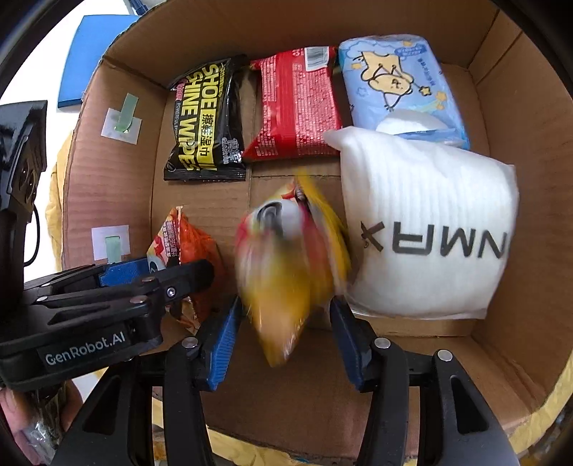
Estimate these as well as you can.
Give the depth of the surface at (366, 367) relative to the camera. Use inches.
2.5 inches
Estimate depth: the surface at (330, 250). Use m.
0.098 metres
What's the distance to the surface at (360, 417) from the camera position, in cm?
7.1 centimetres
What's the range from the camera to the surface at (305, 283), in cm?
9.8 centimetres
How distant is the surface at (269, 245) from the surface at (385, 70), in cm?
13.1 centimetres
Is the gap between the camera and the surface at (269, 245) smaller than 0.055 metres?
nope
